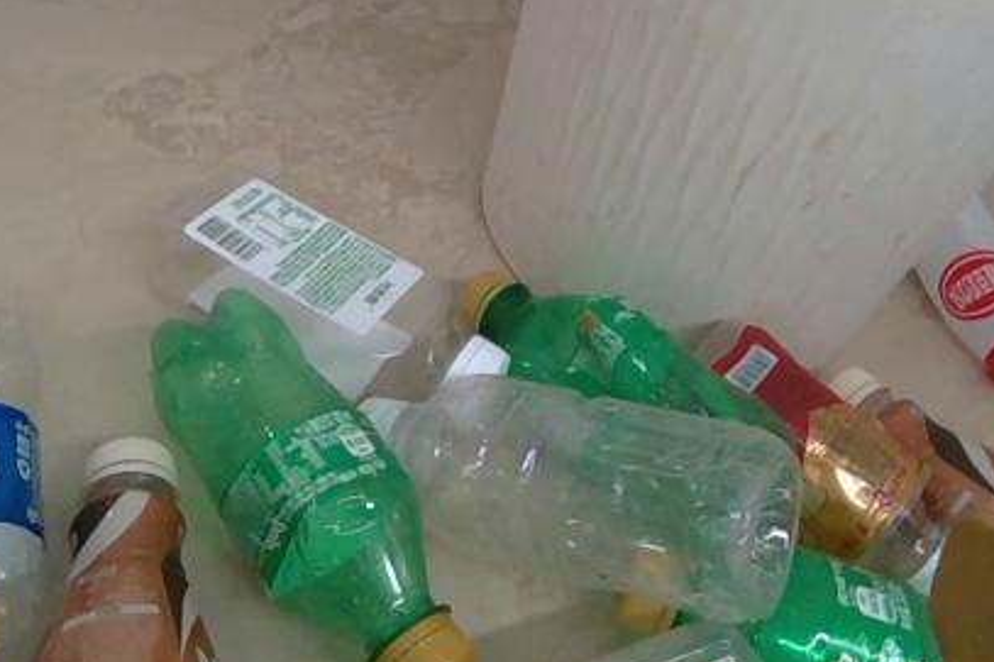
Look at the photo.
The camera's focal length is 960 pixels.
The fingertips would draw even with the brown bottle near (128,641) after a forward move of 11.3 cm.
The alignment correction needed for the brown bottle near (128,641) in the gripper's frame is 8.9 cm to the left and 14.7 cm down.
